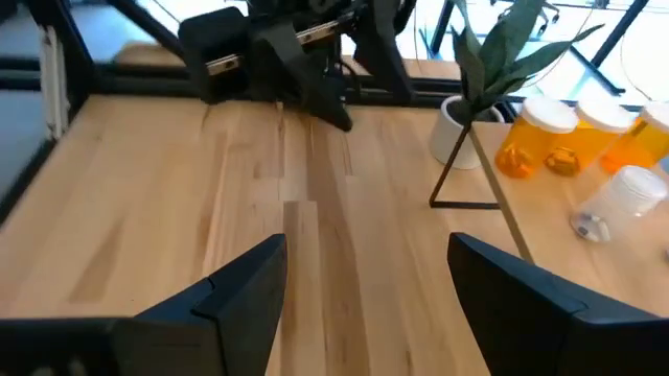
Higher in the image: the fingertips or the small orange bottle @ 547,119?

The small orange bottle @ 547,119.

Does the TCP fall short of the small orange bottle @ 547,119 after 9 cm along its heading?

Yep.

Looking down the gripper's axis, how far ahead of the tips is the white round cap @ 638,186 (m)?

~0.14 m.

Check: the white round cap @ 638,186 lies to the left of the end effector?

Nope.

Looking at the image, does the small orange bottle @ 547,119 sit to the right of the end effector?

Yep.

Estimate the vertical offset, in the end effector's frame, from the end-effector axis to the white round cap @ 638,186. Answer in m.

Down: 0.03 m.

